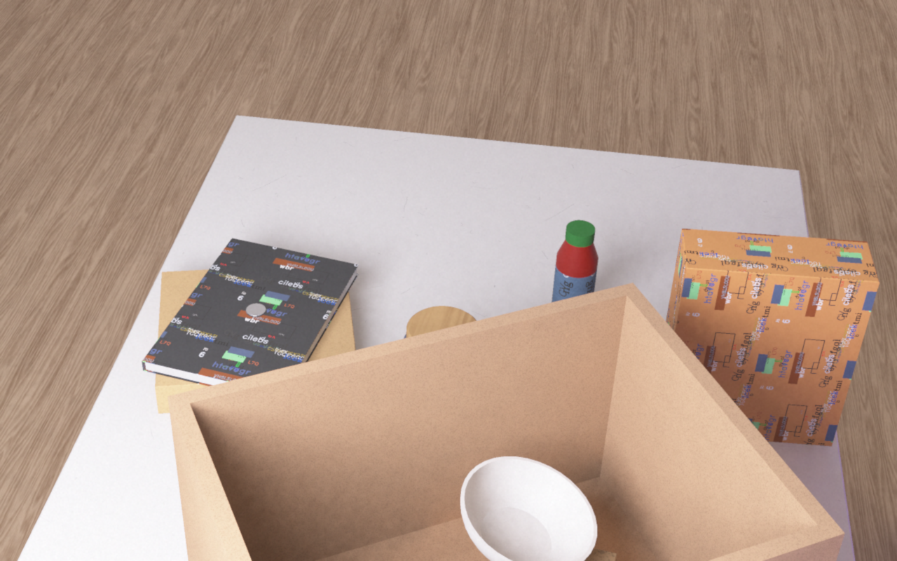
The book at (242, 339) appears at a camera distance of 1.34 metres.
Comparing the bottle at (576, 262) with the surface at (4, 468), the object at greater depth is the surface at (4, 468).
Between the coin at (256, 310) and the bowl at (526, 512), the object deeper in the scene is the coin.
